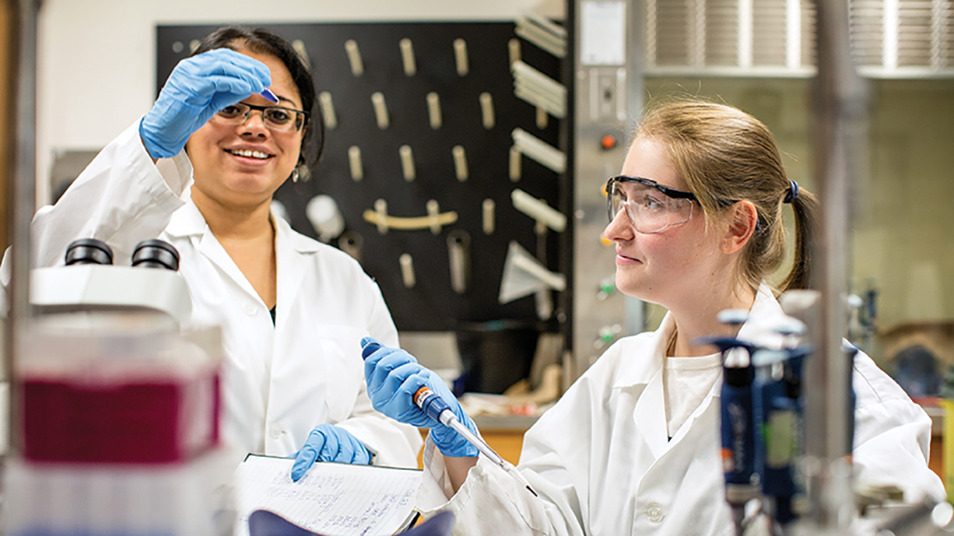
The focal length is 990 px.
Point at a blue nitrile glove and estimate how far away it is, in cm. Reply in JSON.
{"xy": [198, 98], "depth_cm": 111.6}
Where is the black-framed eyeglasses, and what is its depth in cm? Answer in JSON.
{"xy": [267, 116], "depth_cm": 132.2}
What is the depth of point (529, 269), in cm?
223.3
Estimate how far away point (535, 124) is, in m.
2.28
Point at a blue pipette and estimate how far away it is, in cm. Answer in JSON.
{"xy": [451, 422], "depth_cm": 97.9}
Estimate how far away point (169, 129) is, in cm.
113.3
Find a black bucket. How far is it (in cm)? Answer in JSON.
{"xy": [495, 354], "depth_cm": 206.7}
